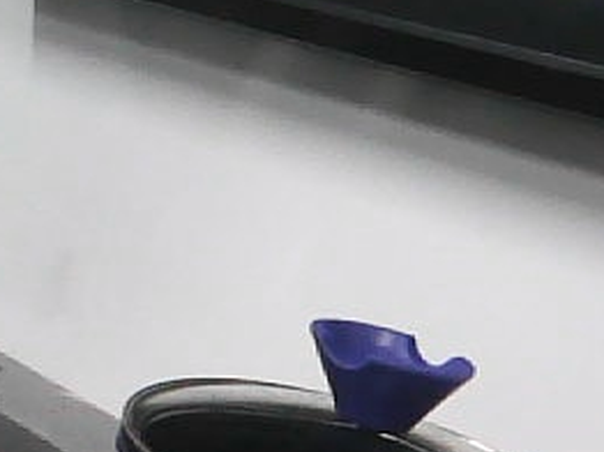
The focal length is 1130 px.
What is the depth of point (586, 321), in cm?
64.9
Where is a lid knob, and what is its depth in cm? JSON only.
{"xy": [386, 374], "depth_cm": 35.4}
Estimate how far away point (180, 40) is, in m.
0.838
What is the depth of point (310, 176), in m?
0.769
